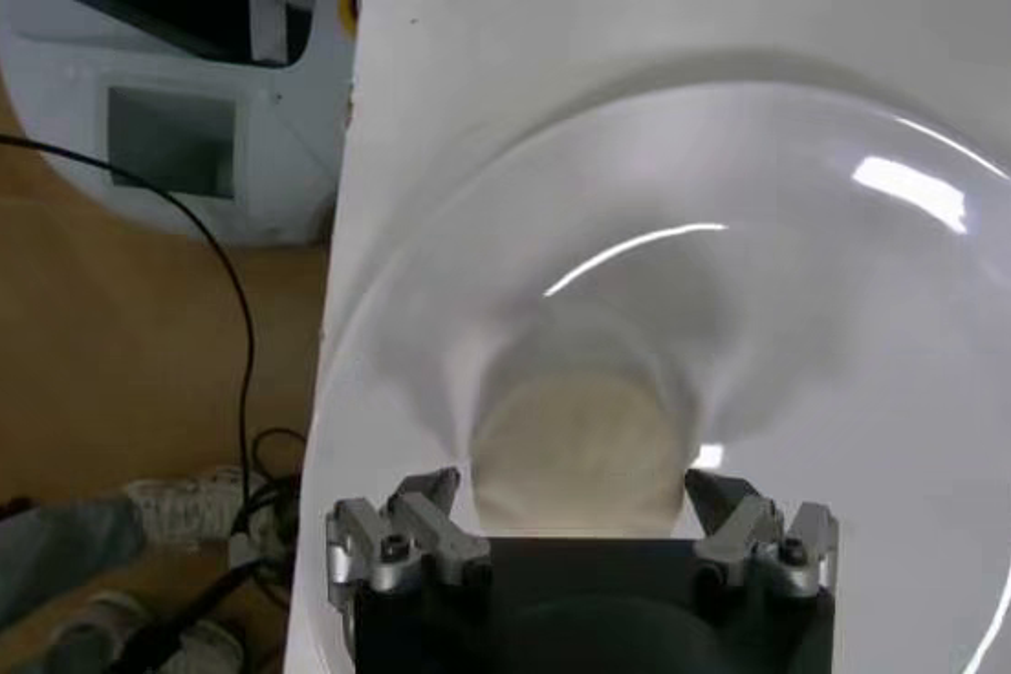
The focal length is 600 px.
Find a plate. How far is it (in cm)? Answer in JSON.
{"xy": [870, 304], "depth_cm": 23.0}
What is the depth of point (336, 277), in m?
0.249
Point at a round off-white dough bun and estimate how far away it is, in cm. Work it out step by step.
Position in the image: (577, 453)
Edges: (471, 454), (682, 454)
Span in the image = 682 - 471 = 211 px
Real span ≈ 8.4 cm
Depth = focal length · real span / span in the image = 600 · 8.4 / 211 = 23.9 cm
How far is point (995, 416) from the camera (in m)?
0.228
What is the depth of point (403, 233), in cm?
24.7
